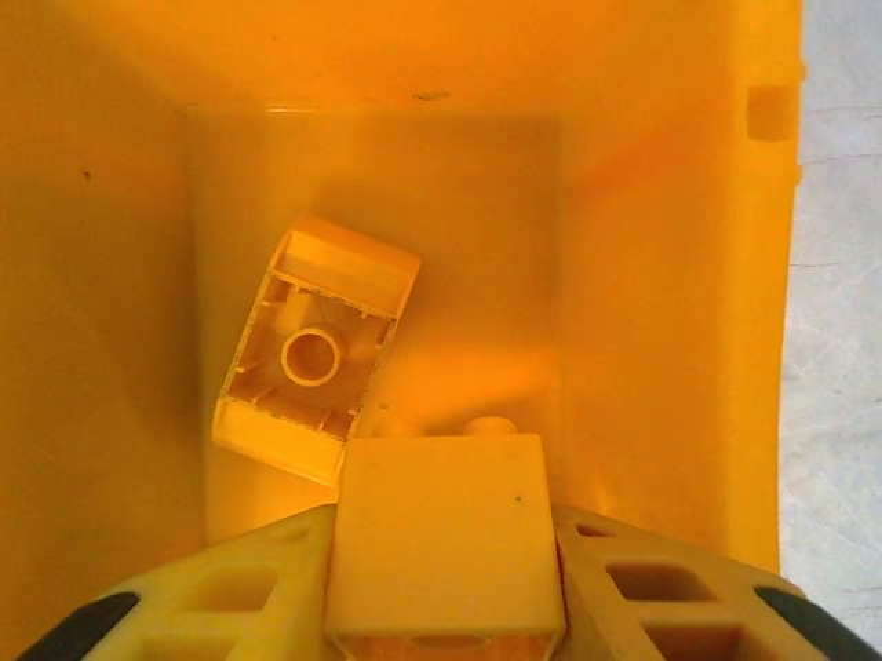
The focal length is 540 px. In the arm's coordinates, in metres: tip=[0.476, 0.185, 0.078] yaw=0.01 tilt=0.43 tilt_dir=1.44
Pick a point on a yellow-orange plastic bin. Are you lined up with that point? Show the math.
Yellow-orange plastic bin: pixel (662, 276)
Going straight down, the gripper lands at: (443, 536)
Offset right in the picture ≈ 0.040 m
Offset up in the picture ≈ 0.045 m
Picture right, in the arm's axes = (cos(yaw), sin(yaw)) = (cos(0.01), sin(0.01)) = (1.000, 0.010)
Picture up, in the arm's axes = (-sin(yaw), cos(yaw)) = (-0.010, 1.000)
Move = offset right × picture right + offset up × picture up = 0.040 × (1.000, 0.010) + 0.045 × (-0.010, 1.000) = (0.040, 0.045) m
New position = tip + move = (0.476, 0.185) + (0.040, 0.045) = (0.516, 0.230) m
Distance to move = √(0.040² + 0.045²) = 0.060 m
Lined up (within 0.02 m)? 0.060 ≥ 0.02, so no
